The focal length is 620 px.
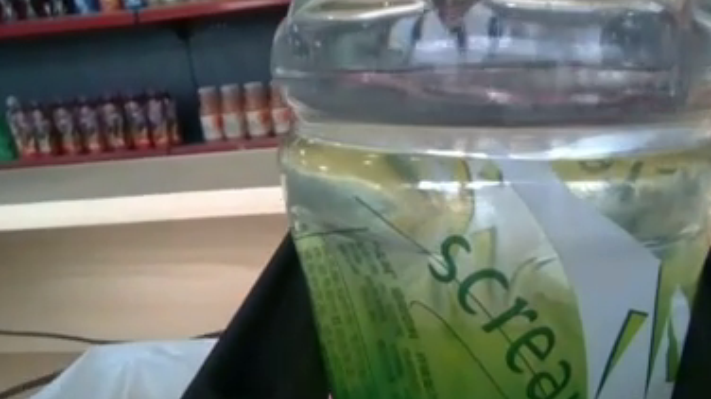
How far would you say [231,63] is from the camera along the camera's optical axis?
183.2 cm

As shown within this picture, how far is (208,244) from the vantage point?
0.54 meters

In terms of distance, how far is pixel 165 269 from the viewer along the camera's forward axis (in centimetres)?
55.4

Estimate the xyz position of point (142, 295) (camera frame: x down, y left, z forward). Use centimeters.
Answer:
(8.5, 18.1, 56.9)

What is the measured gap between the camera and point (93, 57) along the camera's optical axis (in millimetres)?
1871

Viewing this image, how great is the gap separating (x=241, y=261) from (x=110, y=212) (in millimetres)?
121

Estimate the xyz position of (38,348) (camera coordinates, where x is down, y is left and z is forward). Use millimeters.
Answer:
(137, 283, 604)

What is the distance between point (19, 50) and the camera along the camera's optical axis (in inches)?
74.40

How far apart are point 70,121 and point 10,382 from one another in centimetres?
124.0

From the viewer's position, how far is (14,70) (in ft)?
6.26

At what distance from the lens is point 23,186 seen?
51.4cm

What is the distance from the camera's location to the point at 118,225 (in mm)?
551

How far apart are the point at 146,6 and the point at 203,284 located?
1.35 metres

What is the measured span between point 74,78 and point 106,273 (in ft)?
4.89

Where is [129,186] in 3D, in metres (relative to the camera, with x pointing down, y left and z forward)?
(-0.008, 0.155, 0.466)

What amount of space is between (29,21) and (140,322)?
1435 millimetres

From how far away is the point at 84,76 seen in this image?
1.89m
